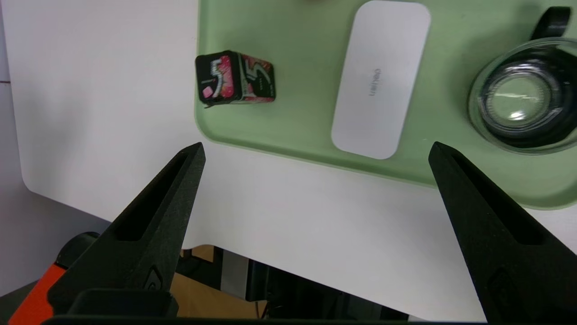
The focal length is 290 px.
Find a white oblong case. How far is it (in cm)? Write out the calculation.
Location: (381, 77)
Edges: (342, 68), (413, 85)
Apparent size = sqrt((413 - 342)**2 + (85 - 68)**2) = 73 px
Real size ~ 6.1 cm
Depth = focal length * real size / apparent size = 290 * 6.1 / 73 = 24.2 cm
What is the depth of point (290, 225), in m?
0.339
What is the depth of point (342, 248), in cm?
31.9
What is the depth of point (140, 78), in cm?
39.2
